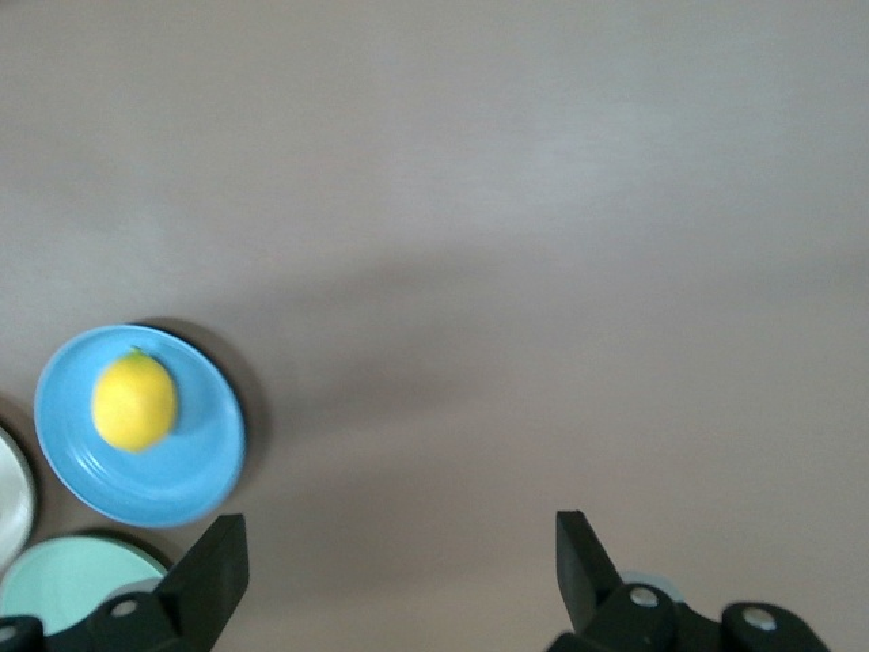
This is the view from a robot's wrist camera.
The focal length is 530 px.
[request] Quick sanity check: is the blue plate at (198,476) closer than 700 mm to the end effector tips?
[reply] yes
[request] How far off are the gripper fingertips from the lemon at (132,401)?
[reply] My estimate: 365 mm.
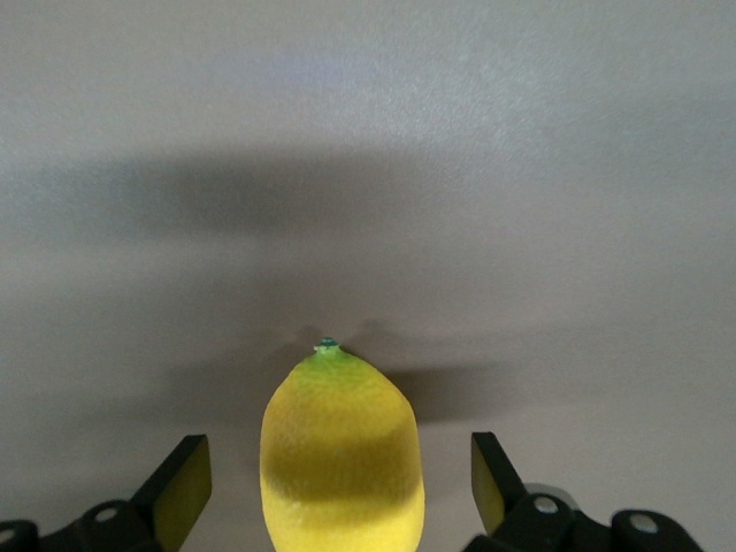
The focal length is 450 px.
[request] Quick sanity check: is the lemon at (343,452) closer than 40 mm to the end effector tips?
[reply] yes
